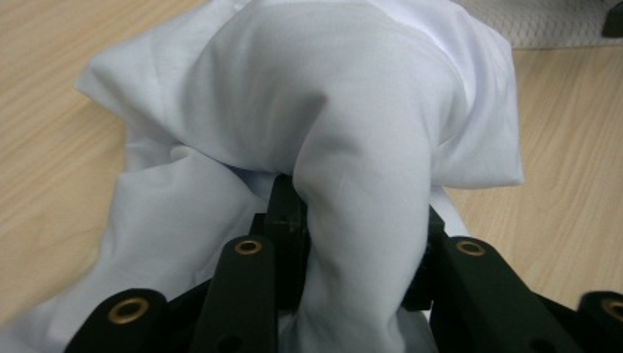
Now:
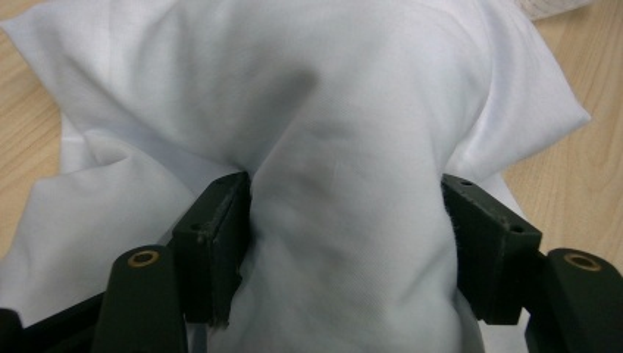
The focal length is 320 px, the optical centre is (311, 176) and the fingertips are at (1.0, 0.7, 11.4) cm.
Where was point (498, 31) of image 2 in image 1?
[479, 70]
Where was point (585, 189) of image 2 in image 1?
[535, 208]
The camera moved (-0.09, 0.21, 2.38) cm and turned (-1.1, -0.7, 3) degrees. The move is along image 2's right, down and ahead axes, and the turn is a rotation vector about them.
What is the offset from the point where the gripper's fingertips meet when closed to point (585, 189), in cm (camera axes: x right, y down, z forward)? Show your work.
Match in image 1: (535, 208)
Lens distortion: small
Without the rotation = (535, 208) rotated by (1.1, 0.7, -3) degrees = (542, 190)
Disparity in x = 542 − 585 = -43 px
Pixels from centre = 542 − 311 = 231 px
Depth = (focal length × move right − pixels from centre × move ahead) / disparity = (320 × (-0.09) − 231 × 2.38) / (-43) = (-28.8 − 549.78) / (-43) = -578.58 / (-43) = 13.5 cm
Right of the camera = (x − centre x) × depth / focal length = (585 − 311) × 13.5 / 320 = 11.6 cm
Down from the camera = (y − centre y) × depth / focal length = (189 − 176) × 13.5 / 320 = 0.5 cm
Offset = (right, down, depth) − fingertips = (11.6, 0.5, 13.5) − (1.0, 0.7, 11.4) = (10.6, -0.2, 2.1) cm
Is that point where the fingertips would close? no
